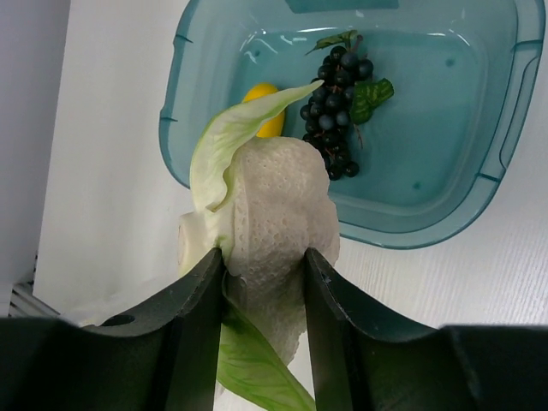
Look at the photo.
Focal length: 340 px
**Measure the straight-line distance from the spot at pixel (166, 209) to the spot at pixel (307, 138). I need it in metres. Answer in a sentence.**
Measured point to point, the spot at pixel (166, 209) and the spot at pixel (307, 138) are 0.263 m apart.

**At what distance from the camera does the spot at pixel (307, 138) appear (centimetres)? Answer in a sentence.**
Relative to the camera, the spot at pixel (307, 138) sits at a depth of 38.2 cm.

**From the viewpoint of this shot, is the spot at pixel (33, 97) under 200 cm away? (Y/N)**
Y

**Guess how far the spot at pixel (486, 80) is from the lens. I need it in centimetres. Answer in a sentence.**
The estimated depth of the spot at pixel (486, 80) from the camera is 31.1 cm.

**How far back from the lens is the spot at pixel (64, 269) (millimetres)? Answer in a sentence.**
Relative to the camera, the spot at pixel (64, 269) sits at a depth of 657 mm.

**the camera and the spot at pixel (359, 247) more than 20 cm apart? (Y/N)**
Y

